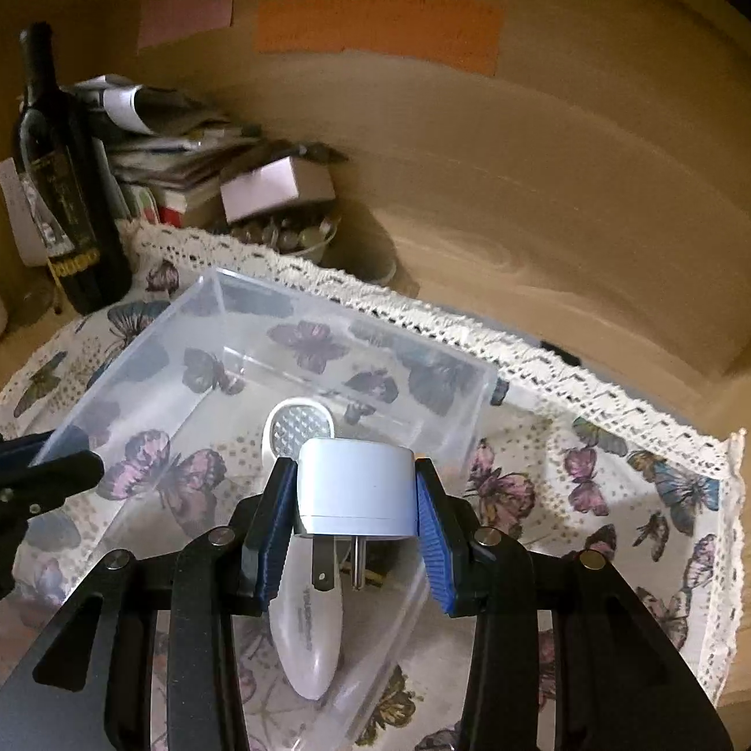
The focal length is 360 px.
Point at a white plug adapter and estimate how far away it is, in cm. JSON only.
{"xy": [357, 485], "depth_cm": 10.0}
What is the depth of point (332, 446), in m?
0.105
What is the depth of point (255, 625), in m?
0.138
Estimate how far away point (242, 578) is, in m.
0.068
